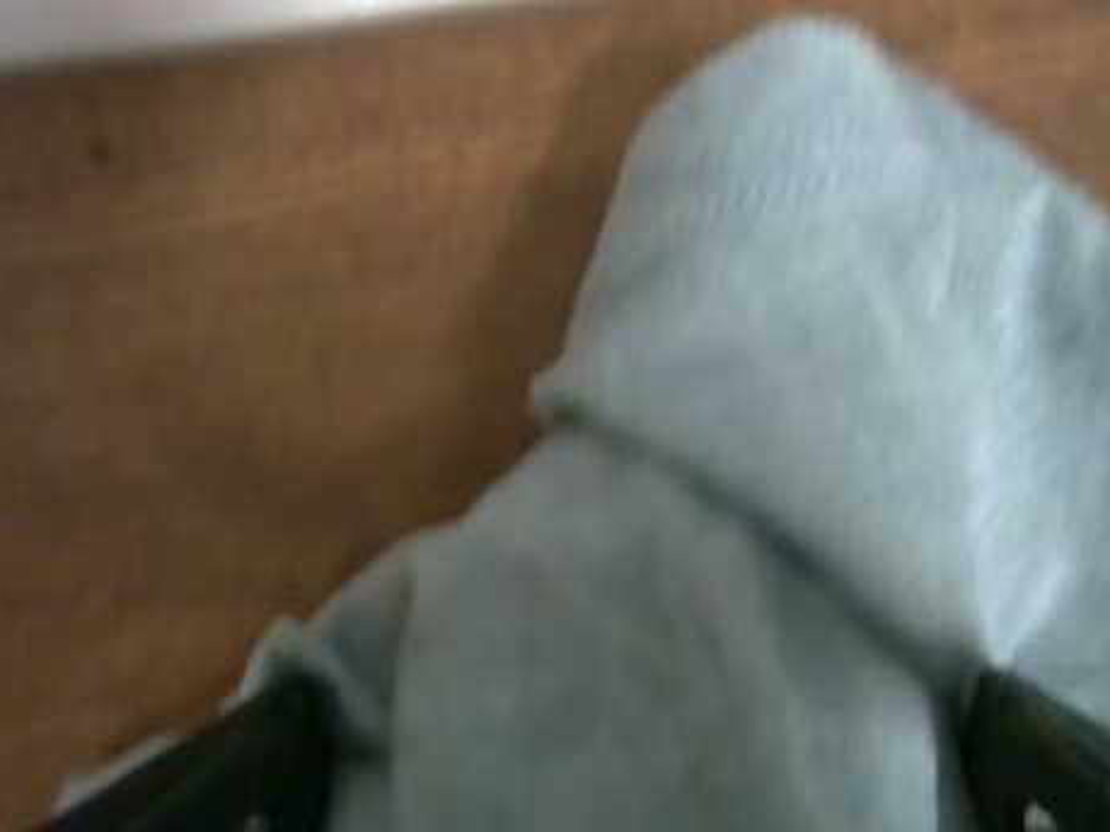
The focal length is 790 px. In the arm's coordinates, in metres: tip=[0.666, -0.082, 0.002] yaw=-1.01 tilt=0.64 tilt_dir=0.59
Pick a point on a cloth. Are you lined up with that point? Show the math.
Cloth: at (895, 475)
Where the gripper would land if lowered vertically: (644, 714)
Offset right in the image ≈ 0.030 m
Offset up in the image ≈ 0.029 m
Image right, in the arm's axes = (cos(yaw), sin(yaw)) = (cos(-1.01), sin(-1.01)) = (0.532, -0.847)
Image up, in the arm's axes = (-sin(yaw), cos(yaw)) = (0.847, 0.532)
Move = offset right × image right + offset up × image up = 0.030 × (0.532, -0.847) + 0.029 × (0.847, 0.532) = (0.041, -0.010) m
New position = tip + move = (0.666, -0.082) + (0.041, -0.010) = (0.707, -0.092) m
Distance to move = √(0.041² + (-0.010)²) = 0.042 m
Lined up (within 0.02 m)? 0.042 ≥ 0.02, so no
